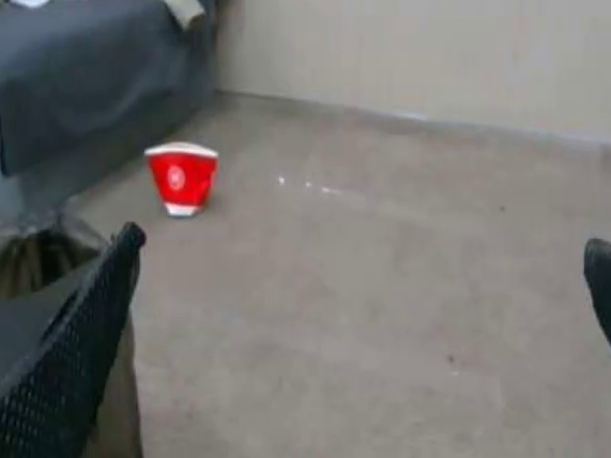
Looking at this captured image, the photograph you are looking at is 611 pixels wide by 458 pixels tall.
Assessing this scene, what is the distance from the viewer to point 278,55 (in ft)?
5.159

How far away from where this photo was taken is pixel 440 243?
3.285ft

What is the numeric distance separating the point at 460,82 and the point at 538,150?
0.811ft

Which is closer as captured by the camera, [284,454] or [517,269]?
[284,454]

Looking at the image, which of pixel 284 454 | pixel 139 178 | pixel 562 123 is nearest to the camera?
pixel 284 454

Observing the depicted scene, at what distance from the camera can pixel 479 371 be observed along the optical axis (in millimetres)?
742

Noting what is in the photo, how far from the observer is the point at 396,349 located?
2.578 ft

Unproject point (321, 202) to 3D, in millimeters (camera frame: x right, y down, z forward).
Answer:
(37, -41, 1132)

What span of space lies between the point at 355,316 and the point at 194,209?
1.419 ft

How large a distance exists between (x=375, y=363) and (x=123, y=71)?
79.5 cm

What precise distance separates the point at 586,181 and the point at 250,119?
2.885 feet

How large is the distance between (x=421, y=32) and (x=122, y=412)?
1.173 meters

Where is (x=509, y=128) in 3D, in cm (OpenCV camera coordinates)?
(55.5, -20.3, 140.5)

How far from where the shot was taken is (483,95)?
140.2 cm

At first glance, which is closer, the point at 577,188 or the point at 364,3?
the point at 577,188

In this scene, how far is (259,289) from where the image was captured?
3.000 feet

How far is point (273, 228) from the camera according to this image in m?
1.062

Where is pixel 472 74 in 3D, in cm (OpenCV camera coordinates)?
(44.8, -30.9, 139.6)

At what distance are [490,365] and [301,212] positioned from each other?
489mm

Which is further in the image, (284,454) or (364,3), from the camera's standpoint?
(364,3)

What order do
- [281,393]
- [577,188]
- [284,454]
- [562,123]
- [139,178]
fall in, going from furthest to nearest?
[562,123] > [139,178] > [577,188] > [281,393] > [284,454]

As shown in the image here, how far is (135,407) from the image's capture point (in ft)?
1.629

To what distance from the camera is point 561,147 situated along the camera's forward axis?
132.0 centimetres
